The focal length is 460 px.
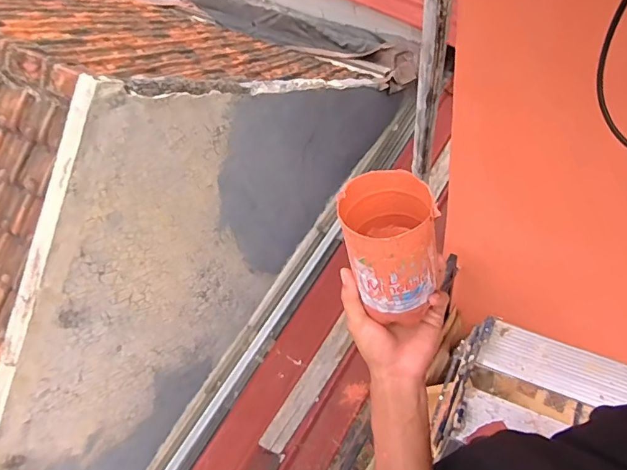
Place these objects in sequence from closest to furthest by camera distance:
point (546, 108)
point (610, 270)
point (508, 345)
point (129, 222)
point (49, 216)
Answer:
point (508, 345) < point (546, 108) < point (610, 270) < point (49, 216) < point (129, 222)

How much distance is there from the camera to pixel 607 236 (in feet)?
5.063

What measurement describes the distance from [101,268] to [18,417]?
2.455 feet

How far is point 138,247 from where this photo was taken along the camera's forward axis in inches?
96.82

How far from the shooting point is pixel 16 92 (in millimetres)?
2290

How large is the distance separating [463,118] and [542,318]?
3.282ft

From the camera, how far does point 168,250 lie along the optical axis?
2619mm

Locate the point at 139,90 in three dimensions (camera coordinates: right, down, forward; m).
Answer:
(-0.723, -0.627, 2.166)

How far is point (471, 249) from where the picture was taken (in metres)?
2.015

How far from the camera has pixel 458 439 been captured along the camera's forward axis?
63.4 cm

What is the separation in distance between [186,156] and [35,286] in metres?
0.878

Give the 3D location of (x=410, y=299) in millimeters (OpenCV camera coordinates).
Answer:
(94, 61, 424)

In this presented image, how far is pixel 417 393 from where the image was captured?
446 mm

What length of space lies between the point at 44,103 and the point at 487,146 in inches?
74.60

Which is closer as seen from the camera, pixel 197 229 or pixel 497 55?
pixel 497 55

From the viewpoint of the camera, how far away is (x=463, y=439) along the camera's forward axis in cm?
63.0

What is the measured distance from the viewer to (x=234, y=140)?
8.827ft

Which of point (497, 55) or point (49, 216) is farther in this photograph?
point (49, 216)

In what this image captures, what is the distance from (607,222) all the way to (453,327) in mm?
1068

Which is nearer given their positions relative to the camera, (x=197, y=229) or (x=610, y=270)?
(x=610, y=270)

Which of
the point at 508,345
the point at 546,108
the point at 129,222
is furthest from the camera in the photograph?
the point at 129,222

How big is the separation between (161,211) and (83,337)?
71.2 cm

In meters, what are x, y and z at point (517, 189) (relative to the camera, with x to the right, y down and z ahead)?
(0.814, -0.184, 1.704)
